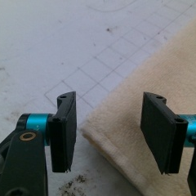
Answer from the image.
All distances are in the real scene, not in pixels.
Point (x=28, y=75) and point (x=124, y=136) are 105 mm apart.
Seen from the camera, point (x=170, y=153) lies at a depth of 73 mm.
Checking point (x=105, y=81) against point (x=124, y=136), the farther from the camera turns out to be point (x=105, y=81).
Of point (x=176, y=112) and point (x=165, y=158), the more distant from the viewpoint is point (x=176, y=112).
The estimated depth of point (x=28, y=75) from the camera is 158 mm.
